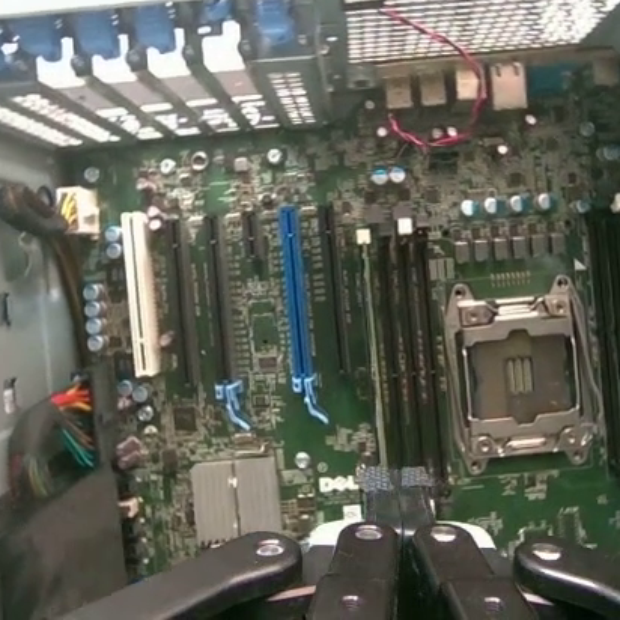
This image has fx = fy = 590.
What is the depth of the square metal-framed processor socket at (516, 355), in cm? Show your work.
Actual size ≈ 8.6 cm
Edge pixels: (511, 298), (526, 455)
Apparent size = √((526 - 511)² + (455 - 298)²) = 158 px
Distance from the camera = focal length · actual size / apparent size = 590 · 8.6 / 158 = 32.1 cm
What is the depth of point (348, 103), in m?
0.324
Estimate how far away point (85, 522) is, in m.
0.266
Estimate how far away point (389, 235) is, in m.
0.307
